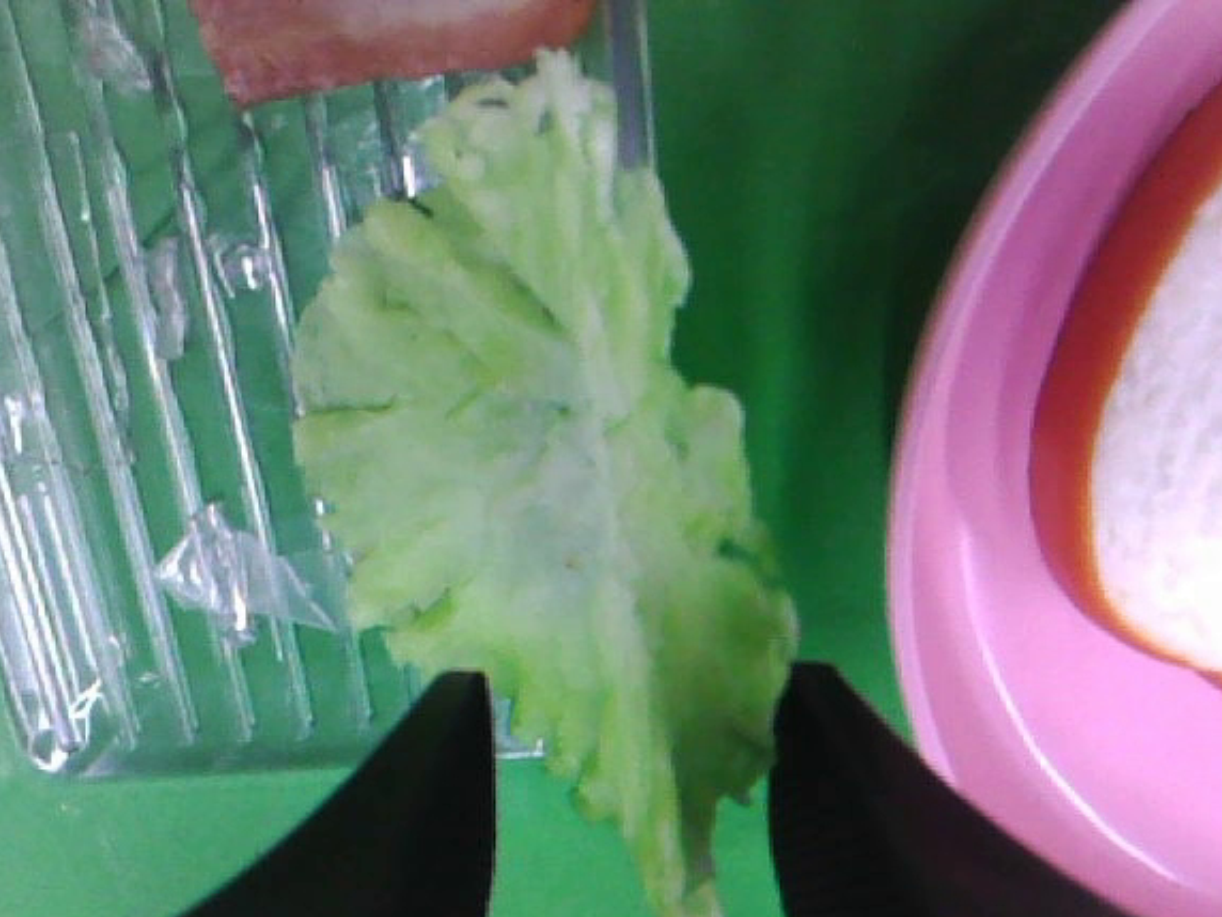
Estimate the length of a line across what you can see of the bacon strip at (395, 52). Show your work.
Physical span ≈ 4.7 cm
Endpoints: (210, 52), (533, 52)
Span in pixels = 533 − 210 = 323 px
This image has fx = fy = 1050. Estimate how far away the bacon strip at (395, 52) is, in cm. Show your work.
Distance = focal length × physical span ÷ span in pixels = 1050 × 4.7 ÷ 323 = 15.3 cm
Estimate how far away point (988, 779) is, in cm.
16.9
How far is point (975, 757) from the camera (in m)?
0.167
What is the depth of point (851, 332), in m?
0.168
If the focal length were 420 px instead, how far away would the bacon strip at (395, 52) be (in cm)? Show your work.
Distance = focal length × physical span ÷ span in pixels = 420 × 4.7 ÷ 323 = 6.1 cm
